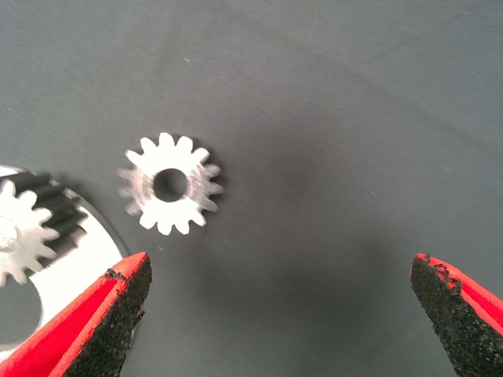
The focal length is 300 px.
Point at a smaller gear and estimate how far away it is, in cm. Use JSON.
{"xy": [163, 159], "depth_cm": 12.5}
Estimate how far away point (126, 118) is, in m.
0.143
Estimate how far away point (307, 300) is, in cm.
17.1
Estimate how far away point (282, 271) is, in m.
0.166
